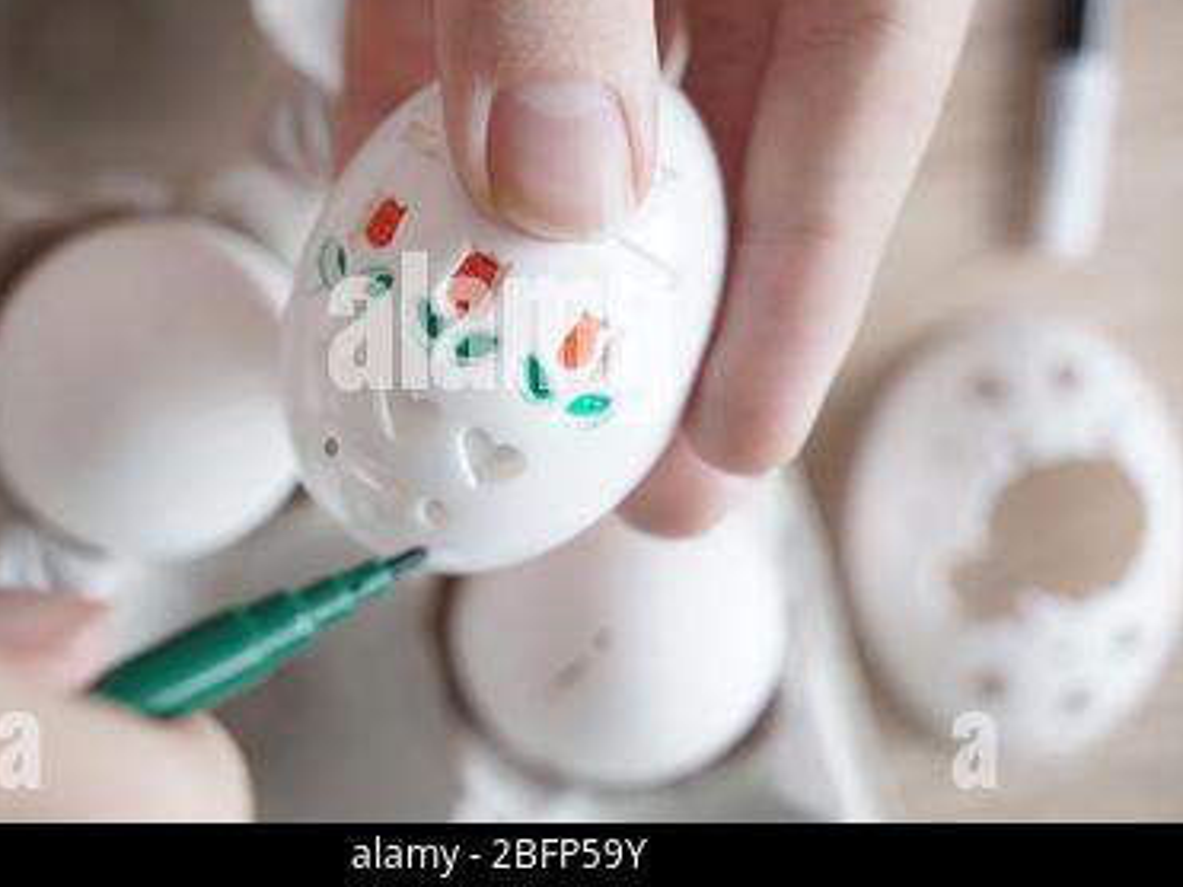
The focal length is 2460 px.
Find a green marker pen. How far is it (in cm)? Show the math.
Pixel: (243, 642)
Opposite edges: (97, 697), (425, 556)
Apparent span = sqrt((425 - 97)^2 + (697 - 556)^2) = 357 px
Physical span: about 3.9 cm
Depth = focal length * physical span / apparent span = 2460 * 3.9 / 357 = 26.9 cm
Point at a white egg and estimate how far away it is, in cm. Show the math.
Pixel: (495, 349)
Opposite edges: (304, 464), (719, 208)
Apparent span = sqrt((719 - 304)^2 + (464 - 208)^2) = 488 px
Physical span: about 4.8 cm
Depth = focal length * physical span / apparent span = 2460 * 4.8 / 488 = 24.2 cm
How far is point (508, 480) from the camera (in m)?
0.25
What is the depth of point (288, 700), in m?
0.32
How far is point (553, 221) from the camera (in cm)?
23.7
